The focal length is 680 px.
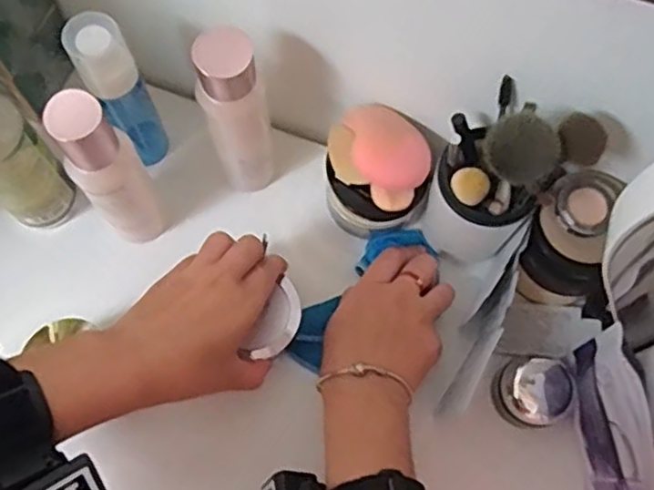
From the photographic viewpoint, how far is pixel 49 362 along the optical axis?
36.5cm

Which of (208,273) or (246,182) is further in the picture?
(246,182)

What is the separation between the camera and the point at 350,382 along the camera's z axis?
0.445 m

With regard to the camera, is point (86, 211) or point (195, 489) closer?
point (195, 489)

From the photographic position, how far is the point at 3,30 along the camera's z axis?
48.7 cm

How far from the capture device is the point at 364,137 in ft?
1.559

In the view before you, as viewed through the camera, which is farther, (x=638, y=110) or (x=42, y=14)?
(x=42, y=14)

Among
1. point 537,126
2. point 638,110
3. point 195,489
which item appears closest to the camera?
point 537,126

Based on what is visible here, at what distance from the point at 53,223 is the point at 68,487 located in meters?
0.257

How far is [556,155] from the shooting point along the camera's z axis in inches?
15.17

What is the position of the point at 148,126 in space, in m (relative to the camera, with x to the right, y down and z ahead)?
(-0.148, -0.098, 0.566)

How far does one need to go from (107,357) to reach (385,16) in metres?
0.290

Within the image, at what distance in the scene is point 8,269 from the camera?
0.542 m

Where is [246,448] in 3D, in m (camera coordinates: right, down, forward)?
(-0.060, 0.153, 0.513)

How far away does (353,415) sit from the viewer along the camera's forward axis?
1.424 feet

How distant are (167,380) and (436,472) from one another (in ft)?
0.741

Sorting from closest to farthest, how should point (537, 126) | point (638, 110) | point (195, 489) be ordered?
point (537, 126)
point (638, 110)
point (195, 489)

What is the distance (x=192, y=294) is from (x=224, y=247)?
0.048 m

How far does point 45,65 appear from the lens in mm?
547

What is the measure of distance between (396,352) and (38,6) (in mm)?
369

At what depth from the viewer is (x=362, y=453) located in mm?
425

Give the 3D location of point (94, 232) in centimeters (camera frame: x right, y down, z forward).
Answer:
(-19.0, -1.0, 55.9)

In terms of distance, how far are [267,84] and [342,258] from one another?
14.6cm
